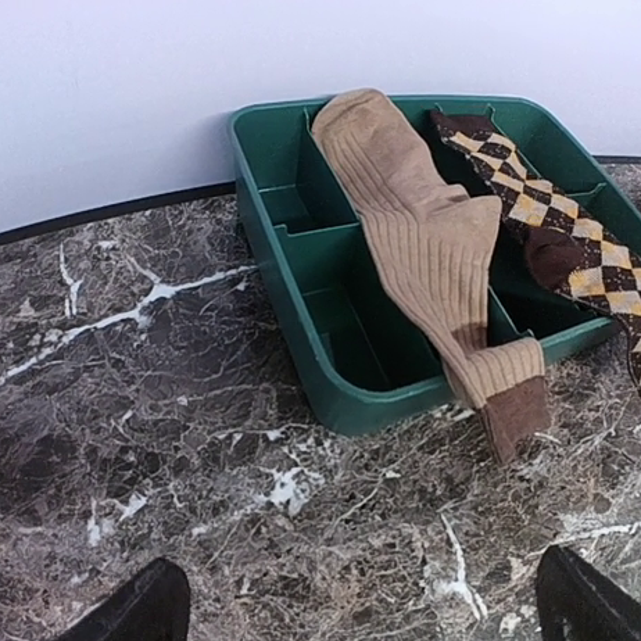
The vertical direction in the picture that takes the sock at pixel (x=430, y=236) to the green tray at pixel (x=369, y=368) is down.
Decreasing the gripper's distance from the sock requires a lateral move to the right.
